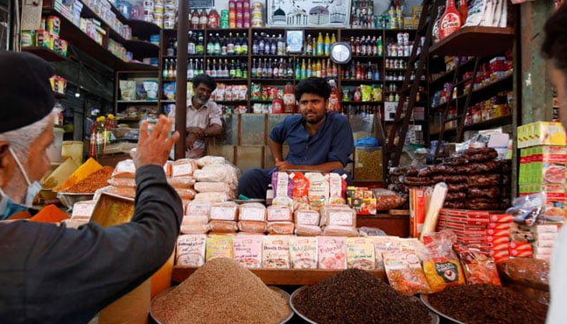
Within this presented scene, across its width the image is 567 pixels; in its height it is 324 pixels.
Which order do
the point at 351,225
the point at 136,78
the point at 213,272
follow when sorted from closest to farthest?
1. the point at 213,272
2. the point at 351,225
3. the point at 136,78

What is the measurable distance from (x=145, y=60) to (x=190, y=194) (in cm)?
459

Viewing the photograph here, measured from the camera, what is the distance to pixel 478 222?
1655 millimetres

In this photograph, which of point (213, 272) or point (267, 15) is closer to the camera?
point (213, 272)

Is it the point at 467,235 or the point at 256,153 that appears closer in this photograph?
the point at 467,235

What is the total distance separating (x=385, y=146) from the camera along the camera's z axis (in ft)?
13.4

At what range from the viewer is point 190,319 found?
1236 millimetres

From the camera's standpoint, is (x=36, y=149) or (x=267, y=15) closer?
(x=36, y=149)

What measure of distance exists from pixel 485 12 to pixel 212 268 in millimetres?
1954

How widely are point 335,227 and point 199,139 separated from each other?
2.43 metres

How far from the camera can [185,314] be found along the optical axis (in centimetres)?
126

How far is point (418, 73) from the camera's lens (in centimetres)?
361

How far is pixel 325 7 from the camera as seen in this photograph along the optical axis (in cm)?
588

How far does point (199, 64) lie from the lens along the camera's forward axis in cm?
591

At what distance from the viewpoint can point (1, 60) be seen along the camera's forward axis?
63 cm

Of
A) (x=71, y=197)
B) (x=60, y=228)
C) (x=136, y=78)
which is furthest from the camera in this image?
(x=136, y=78)

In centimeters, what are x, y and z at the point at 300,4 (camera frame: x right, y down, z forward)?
(27, -246, 590)

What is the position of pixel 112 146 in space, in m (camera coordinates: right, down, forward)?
(-1.47, -0.13, 3.24)

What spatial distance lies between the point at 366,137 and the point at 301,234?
2.52m

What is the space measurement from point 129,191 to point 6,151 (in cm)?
132

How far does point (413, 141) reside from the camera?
5.65m

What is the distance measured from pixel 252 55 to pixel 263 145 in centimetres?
242

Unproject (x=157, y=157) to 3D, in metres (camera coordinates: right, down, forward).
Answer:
(-0.29, -0.01, 0.87)
